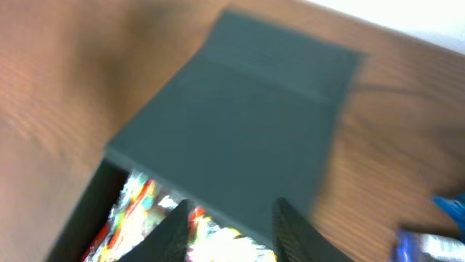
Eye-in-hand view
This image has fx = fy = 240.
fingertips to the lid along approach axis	15 cm.
